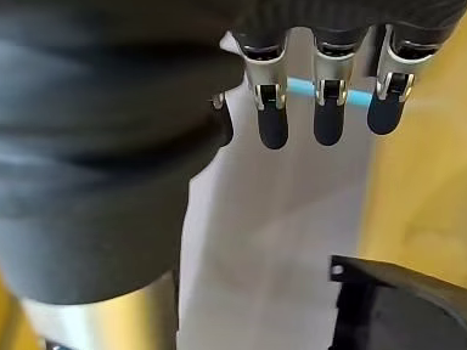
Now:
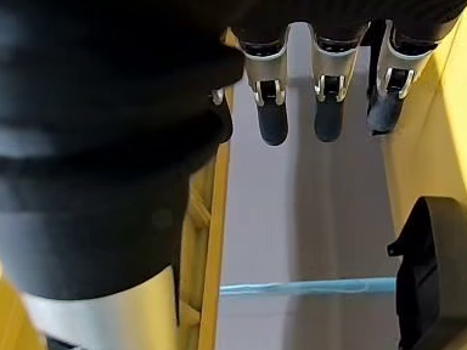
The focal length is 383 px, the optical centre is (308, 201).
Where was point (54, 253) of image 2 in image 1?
on the gripper
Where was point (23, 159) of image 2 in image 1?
on the gripper
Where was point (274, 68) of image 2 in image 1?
on the gripper
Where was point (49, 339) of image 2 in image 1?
on the gripper
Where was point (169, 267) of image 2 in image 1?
on the gripper
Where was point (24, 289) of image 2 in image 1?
on the gripper
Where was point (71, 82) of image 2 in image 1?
on the gripper
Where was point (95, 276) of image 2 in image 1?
on the gripper
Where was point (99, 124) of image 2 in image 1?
on the gripper
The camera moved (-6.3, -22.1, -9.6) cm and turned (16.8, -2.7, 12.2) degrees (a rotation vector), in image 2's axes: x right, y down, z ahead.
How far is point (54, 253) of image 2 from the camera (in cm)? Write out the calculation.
Same point in image 1: it moves with the camera, so can't triangulate
Depth: about 6.1 cm
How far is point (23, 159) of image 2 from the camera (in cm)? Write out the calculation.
Same point in image 1: it moves with the camera, so can't triangulate
Depth: about 5.2 cm
